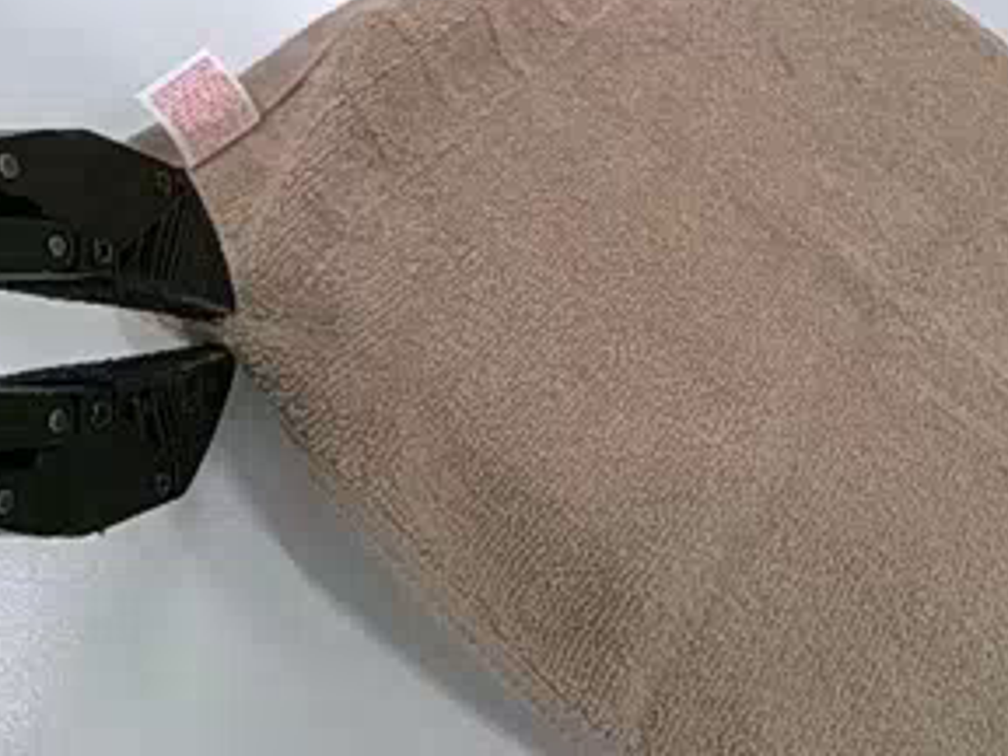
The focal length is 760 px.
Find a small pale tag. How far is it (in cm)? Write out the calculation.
Pixel: (197, 99)
Edges: (168, 131), (235, 81)
Size in the image = sqrt((235 - 168)**2 + (131 - 81)**2) = 84 px
Real size ~ 2.7 cm
Distance from the camera = focal length * real size / size in the image = 760 * 2.7 / 84 = 24.4 cm
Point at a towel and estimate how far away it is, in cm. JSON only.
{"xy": [729, 330], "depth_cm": 24.0}
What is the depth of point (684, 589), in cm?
20.7
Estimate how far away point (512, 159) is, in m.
0.258
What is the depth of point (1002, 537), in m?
0.229
